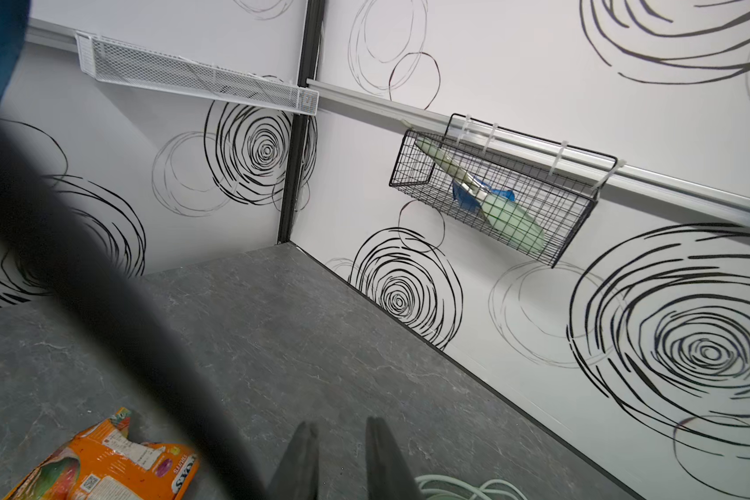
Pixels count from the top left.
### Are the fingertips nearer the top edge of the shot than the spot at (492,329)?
No.

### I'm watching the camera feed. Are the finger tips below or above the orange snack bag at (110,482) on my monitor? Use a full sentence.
The finger tips appear above the orange snack bag at (110,482) in the image.

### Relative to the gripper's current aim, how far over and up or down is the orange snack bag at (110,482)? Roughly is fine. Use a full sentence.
Before approaching the orange snack bag at (110,482), the arm must first move 23 centimetres left and 23 centimetres down.

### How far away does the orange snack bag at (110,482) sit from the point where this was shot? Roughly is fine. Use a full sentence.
In this image, the depth of the orange snack bag at (110,482) is roughly 30 centimetres.

